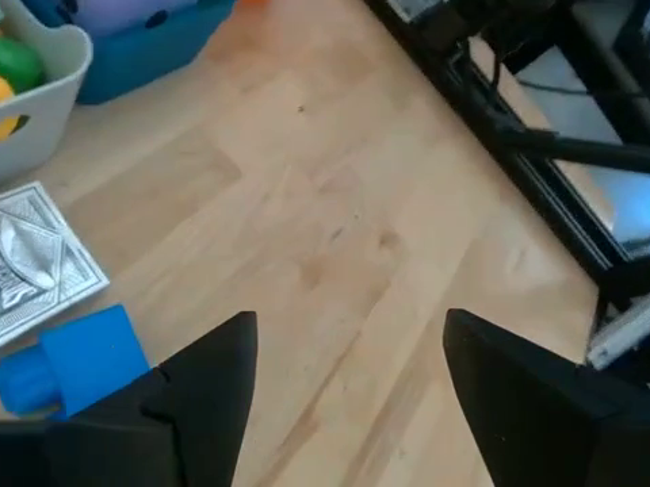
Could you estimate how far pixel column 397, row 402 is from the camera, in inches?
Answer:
approx. 13 in
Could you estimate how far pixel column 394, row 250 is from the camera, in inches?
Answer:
approx. 15 in
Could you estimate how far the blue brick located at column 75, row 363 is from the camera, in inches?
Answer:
approx. 7 in
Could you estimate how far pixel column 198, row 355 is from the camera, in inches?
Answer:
approx. 3 in
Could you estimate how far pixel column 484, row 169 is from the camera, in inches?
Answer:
approx. 19 in
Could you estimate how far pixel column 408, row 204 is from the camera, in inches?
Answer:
approx. 16 in
